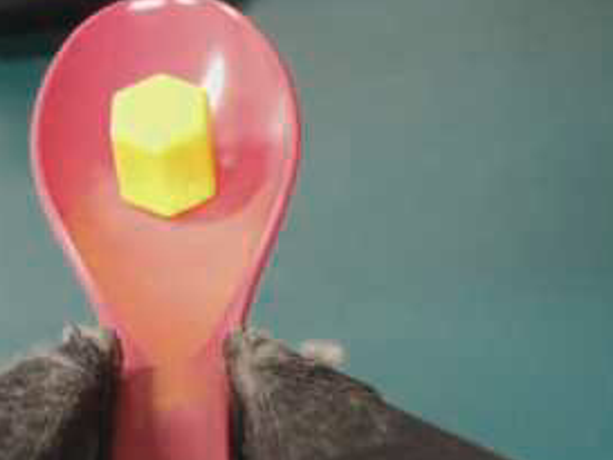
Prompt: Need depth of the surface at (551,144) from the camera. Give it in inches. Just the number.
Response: 23.1

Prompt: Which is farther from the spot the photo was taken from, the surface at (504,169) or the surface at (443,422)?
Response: surface at (504,169)

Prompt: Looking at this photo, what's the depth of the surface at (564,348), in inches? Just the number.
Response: 19.9

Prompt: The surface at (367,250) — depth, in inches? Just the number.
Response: 21.3

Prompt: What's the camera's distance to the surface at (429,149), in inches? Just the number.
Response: 23.0

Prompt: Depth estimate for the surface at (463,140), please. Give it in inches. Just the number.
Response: 23.2

